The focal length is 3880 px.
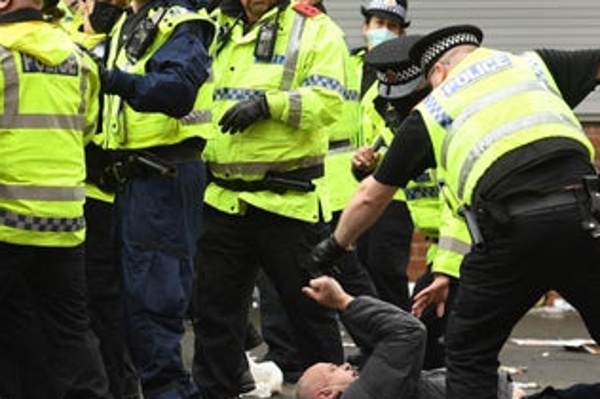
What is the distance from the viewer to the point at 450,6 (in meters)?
27.2

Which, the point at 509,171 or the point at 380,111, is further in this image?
the point at 380,111

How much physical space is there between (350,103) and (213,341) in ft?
15.7

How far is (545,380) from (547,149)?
7.32 m

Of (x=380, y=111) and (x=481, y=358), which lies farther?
(x=380, y=111)

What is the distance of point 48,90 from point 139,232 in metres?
1.20

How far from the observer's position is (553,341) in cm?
2444

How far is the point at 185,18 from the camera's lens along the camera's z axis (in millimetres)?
15999

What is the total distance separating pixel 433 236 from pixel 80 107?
5.47 metres

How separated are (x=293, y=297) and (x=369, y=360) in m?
2.39

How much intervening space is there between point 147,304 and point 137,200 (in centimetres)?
50

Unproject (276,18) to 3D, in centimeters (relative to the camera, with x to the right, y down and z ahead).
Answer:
(-11, -82, 1763)

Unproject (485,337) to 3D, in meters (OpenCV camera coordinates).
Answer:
(0.68, 0.50, 14.19)

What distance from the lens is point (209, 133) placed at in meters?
16.7

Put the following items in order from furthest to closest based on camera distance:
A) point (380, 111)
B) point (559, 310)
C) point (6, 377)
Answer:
1. point (559, 310)
2. point (380, 111)
3. point (6, 377)

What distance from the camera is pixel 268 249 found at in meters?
17.2

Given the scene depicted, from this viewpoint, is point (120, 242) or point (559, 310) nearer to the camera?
point (120, 242)

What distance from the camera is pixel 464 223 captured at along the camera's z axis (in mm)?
15578

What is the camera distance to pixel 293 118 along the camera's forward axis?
56.2 ft

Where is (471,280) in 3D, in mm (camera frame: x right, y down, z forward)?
(627, 295, 14180)

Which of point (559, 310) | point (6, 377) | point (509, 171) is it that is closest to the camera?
point (509, 171)

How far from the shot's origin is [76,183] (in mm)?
15023

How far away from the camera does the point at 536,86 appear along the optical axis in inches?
552
